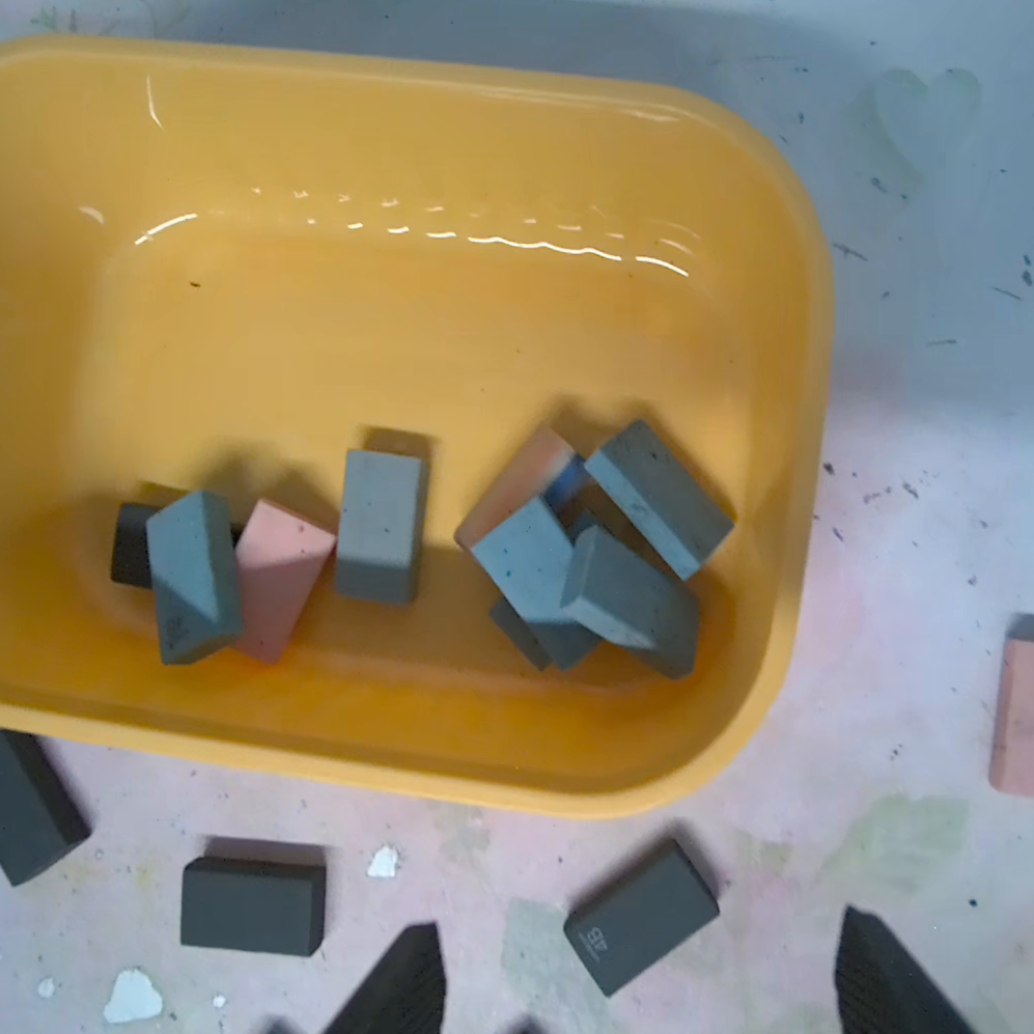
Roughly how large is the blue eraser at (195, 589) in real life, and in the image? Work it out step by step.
True size ≈ 4.6 cm
Opposite edges: (184, 497), (204, 656)
Size in pixels = √((204 − 184)² + (656 − 497)²) = 160 px
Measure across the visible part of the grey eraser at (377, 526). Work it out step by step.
True size ≈ 2.7 cm
Opposite edges: (339, 523), (421, 531)
Size in pixels = √((421 − 339)² + (531 − 523)²) = 82 px
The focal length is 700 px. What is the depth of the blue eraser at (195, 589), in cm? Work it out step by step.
Distance = focal length × true size ÷ size in pixels = 700 × 4.6 ÷ 160 = 20.1 cm
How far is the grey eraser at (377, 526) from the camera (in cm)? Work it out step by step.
Distance = focal length × true size ÷ size in pixels = 700 × 2.7 ÷ 82 = 23.0 cm
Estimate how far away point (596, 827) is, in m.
0.232
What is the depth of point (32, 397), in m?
0.223
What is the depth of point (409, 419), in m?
0.234
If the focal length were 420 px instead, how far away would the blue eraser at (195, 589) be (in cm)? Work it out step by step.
Distance = focal length × true size ÷ size in pixels = 420 × 4.6 ÷ 160 = 12.1 cm
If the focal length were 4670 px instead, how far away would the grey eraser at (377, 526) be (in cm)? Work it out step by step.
Distance = focal length × true size ÷ size in pixels = 4670 × 2.7 ÷ 82 = 153.8 cm
